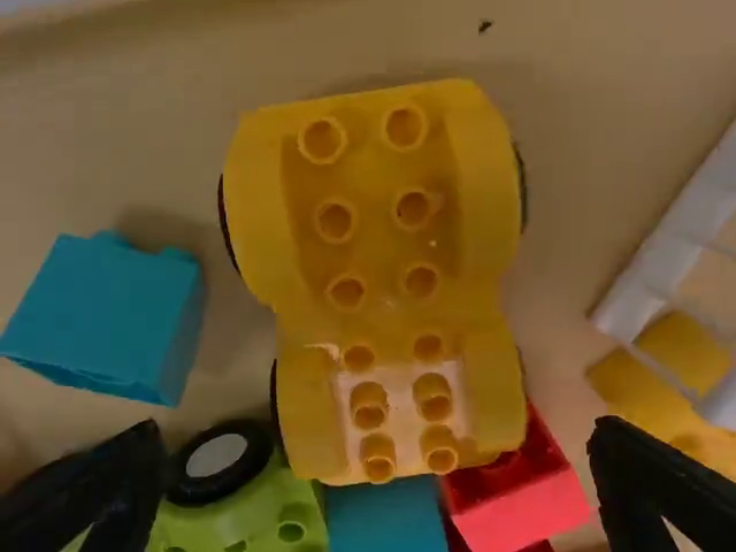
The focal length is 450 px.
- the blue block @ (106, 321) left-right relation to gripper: Left
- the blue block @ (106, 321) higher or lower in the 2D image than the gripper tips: Higher
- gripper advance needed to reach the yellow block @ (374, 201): 1.8 cm
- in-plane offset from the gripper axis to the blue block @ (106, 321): 6.0 cm left, 2.2 cm up
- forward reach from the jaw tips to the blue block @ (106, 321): 1.4 cm
